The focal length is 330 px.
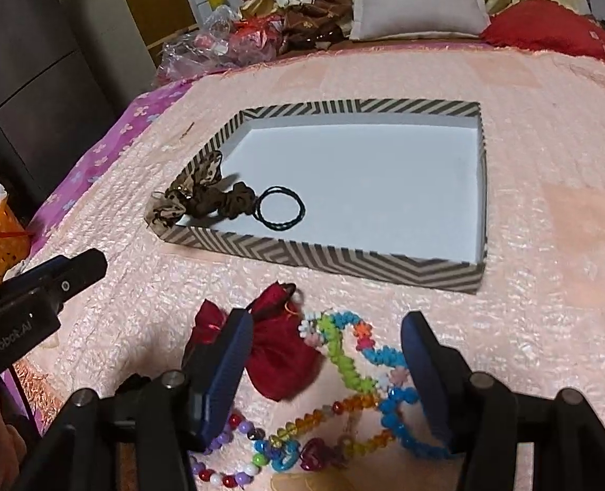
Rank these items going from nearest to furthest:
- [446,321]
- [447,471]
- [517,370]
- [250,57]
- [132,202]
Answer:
1. [447,471]
2. [517,370]
3. [446,321]
4. [132,202]
5. [250,57]

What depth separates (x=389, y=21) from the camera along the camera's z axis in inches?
28.32

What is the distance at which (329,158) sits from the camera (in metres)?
0.355

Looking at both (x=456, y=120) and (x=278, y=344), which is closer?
(x=278, y=344)

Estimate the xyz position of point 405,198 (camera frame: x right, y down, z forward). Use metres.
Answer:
(0.094, -0.042, 0.283)

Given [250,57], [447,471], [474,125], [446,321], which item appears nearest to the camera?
[447,471]

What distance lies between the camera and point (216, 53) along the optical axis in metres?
0.905

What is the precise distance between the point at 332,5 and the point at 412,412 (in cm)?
100.5

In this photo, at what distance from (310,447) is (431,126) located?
1.144 ft

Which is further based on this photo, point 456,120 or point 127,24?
point 127,24

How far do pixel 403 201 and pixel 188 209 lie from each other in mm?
216

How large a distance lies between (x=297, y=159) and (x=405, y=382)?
27.5 cm

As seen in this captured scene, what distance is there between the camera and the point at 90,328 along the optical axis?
295 millimetres

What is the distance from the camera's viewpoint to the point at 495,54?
0.440m

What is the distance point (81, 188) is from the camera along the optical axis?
578 millimetres

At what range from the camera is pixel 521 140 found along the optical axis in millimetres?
291

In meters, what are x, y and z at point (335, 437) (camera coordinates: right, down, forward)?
(0.018, 0.120, 0.175)

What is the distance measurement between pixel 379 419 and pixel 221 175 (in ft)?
1.018

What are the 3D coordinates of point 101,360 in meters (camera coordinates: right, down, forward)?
(-0.201, 0.115, 0.262)

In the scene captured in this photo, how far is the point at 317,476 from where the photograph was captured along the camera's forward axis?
0.160m

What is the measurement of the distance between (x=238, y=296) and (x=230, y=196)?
0.112m

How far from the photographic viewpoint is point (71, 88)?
3.453ft

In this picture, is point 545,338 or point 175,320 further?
point 175,320
